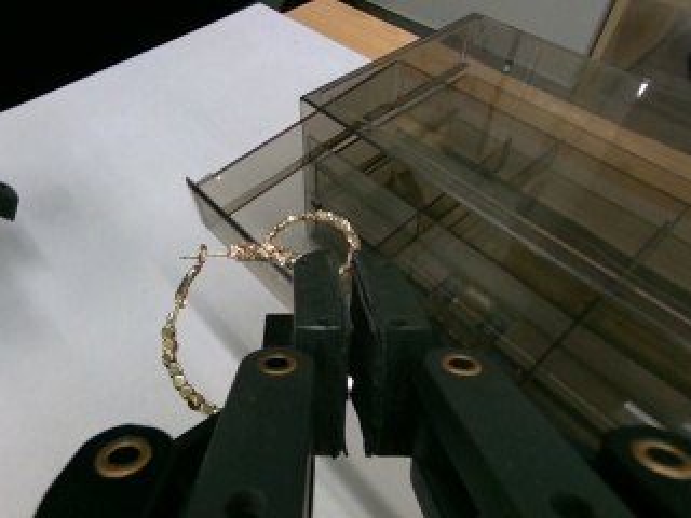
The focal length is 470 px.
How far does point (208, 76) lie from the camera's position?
0.426m

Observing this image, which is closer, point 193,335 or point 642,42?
point 193,335

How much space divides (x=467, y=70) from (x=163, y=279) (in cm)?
23.0

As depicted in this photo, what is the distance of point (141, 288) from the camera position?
0.281 metres

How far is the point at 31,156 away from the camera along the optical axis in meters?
0.353

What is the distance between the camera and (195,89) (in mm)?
413

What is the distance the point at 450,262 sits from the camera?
0.670 ft

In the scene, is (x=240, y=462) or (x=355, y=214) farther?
(x=355, y=214)

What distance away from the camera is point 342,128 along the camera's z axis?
0.217 m

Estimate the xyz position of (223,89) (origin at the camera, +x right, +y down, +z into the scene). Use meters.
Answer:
(-0.110, -0.153, 0.414)

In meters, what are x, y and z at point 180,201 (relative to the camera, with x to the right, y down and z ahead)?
(-0.119, -0.041, 0.328)

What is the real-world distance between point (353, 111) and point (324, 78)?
20.0 centimetres

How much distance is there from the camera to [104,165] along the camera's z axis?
350mm

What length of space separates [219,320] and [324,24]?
0.381 m

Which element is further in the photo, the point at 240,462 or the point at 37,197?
the point at 37,197

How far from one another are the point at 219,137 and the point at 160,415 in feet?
0.746

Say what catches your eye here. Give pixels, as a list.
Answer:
- smoky clear plastic box (545,216)
- gold hoop earring (173,333)

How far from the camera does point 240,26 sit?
0.482 metres
